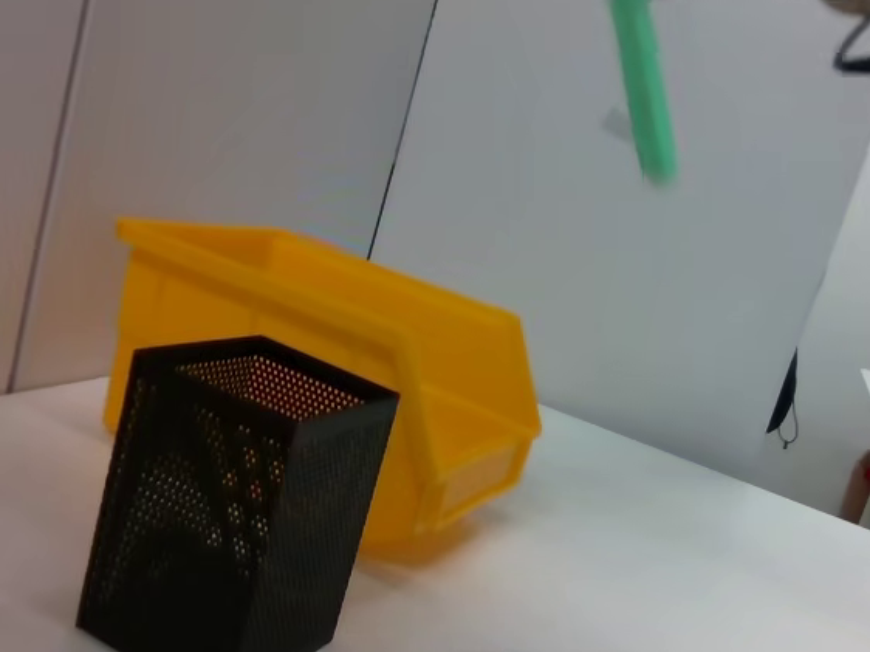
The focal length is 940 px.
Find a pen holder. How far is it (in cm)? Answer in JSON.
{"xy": [234, 511], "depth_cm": 32.3}
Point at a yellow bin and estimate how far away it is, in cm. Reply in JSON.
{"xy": [448, 356], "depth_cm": 57.2}
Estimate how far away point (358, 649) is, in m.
0.39
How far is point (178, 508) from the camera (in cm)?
33.1
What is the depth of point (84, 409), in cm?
55.6
